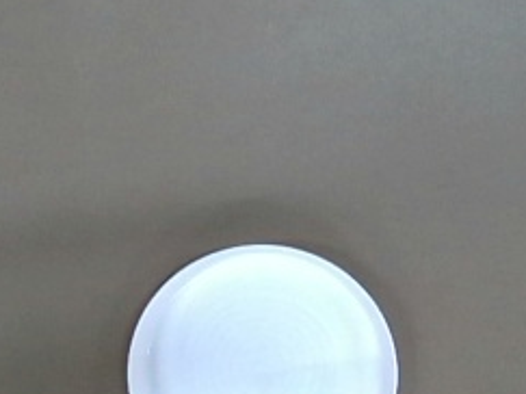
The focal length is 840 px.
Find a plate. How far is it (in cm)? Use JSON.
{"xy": [260, 338], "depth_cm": 58.4}
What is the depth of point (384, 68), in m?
0.557
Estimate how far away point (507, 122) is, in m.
0.561
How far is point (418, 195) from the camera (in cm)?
56.9
